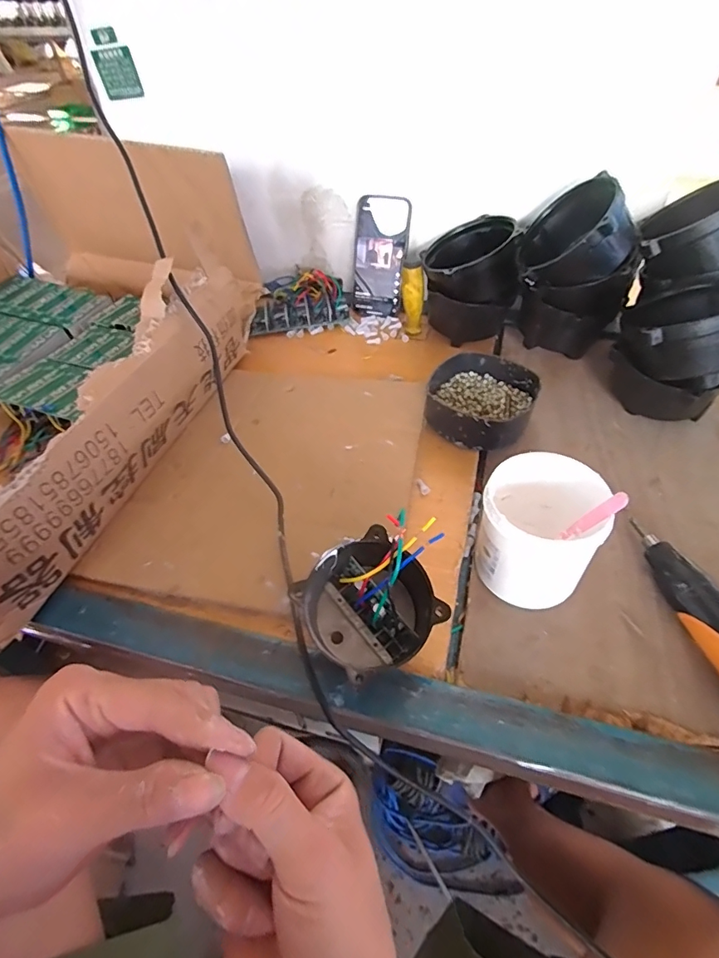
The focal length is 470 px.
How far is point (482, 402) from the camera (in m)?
0.534
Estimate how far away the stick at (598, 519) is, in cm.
37.0
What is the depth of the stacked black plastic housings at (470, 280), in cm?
66.9
